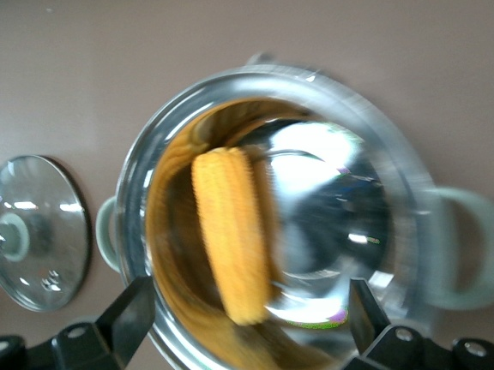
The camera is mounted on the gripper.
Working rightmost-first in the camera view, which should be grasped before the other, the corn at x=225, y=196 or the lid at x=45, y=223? the corn
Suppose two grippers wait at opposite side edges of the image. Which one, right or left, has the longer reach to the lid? right
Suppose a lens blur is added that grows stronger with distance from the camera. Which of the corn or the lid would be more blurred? the lid
